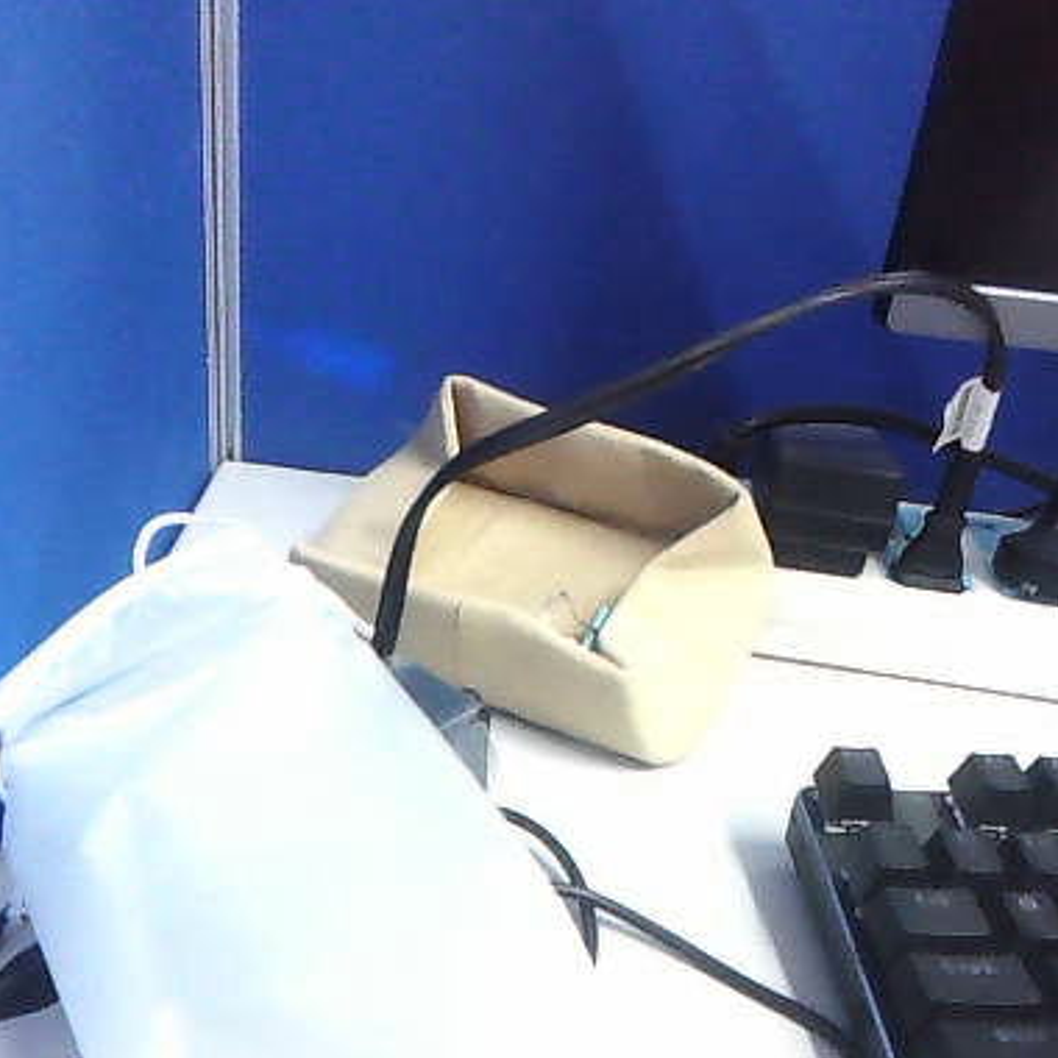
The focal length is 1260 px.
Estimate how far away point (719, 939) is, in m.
0.334
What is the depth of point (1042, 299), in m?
0.371
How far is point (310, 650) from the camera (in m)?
0.324
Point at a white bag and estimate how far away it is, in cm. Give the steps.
Location: (313, 956)
Endpoints: (73, 1025), (532, 863)
Apparent size = sqrt((532 - 73)^2 + (1025 - 863)^2) = 487 px
Actual size ≈ 9.2 cm
Depth = focal length * actual size / apparent size = 1260 * 9.2 / 487 = 23.8 cm
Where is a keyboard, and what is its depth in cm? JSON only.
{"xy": [1014, 914], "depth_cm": 29.8}
